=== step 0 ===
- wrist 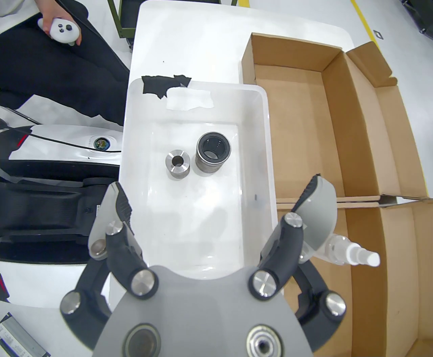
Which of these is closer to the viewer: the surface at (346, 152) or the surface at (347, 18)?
the surface at (346, 152)

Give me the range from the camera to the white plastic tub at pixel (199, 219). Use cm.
28.2 cm

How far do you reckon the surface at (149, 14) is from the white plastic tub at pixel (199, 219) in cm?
48.4 cm

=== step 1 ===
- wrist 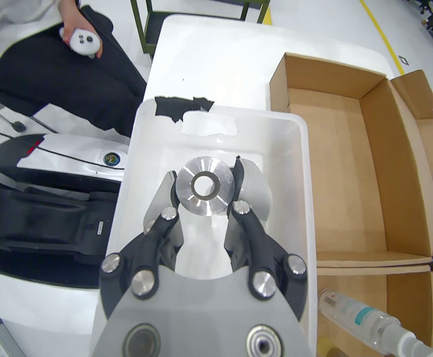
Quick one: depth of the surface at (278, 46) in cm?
35.6 cm

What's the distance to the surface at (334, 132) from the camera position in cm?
29.8 cm

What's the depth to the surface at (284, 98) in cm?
24.5 cm

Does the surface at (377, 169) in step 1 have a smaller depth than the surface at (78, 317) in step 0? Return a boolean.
false

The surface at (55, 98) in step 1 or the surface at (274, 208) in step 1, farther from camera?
the surface at (55, 98) in step 1

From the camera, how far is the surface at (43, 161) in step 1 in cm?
46.5 cm

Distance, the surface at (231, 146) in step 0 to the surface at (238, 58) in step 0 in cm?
21.5 cm

